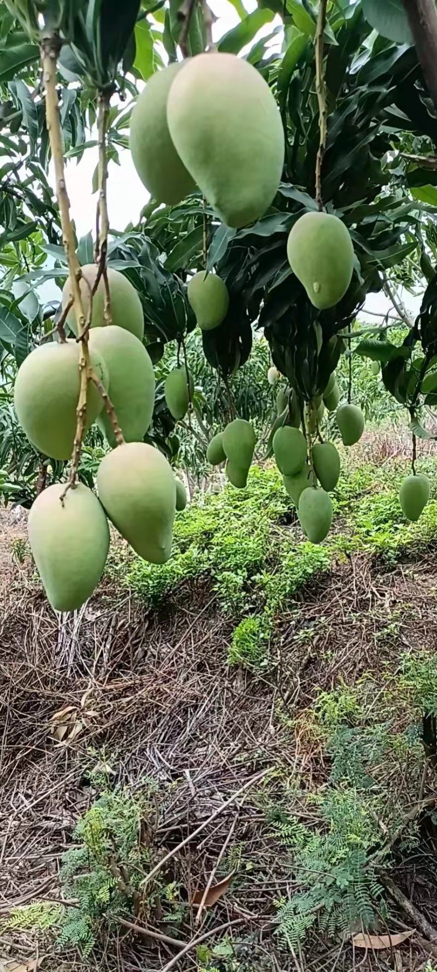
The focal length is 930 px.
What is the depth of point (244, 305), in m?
1.517
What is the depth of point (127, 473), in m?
0.780
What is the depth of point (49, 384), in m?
0.772
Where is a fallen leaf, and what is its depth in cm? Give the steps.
Pixel: (381, 940)
Edges: (352, 943), (413, 934)
Size in the image = sqrt((413 - 352)**2 + (943 - 934)**2) = 62 px
Real size ~ 16.3 cm
Distance from the camera = focal length * real size / size in the image = 930 * 16.3 / 62 = 244.5 cm
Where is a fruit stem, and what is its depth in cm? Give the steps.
Pixel: (68, 242)
Edges: (48, 36), (72, 487)
Size in the image = sqrt((72 - 48)**2 + (487 - 36)**2) = 452 px
Real size ~ 34.9 cm
Distance from the camera = focal length * real size / size in the image = 930 * 34.9 / 452 = 71.8 cm
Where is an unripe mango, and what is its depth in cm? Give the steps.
Pixel: (227, 135)
Edges: (204, 53), (253, 221)
Size in the image = sqrt((253 - 204)**2 + (221 - 53)**2) = 175 px
Real size ~ 12.8 cm
Distance from the camera = focal length * real size / size in the image = 930 * 12.8 / 175 = 68.0 cm
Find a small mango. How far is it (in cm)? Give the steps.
Pixel: (68, 543)
Edges: (64, 483), (71, 609)
Size in the image = sqrt((71 - 64)**2 + (609 - 483)**2) = 126 px
Real size ~ 10.5 cm
Distance from the camera = focal length * real size / size in the image = 930 * 10.5 / 126 = 77.5 cm
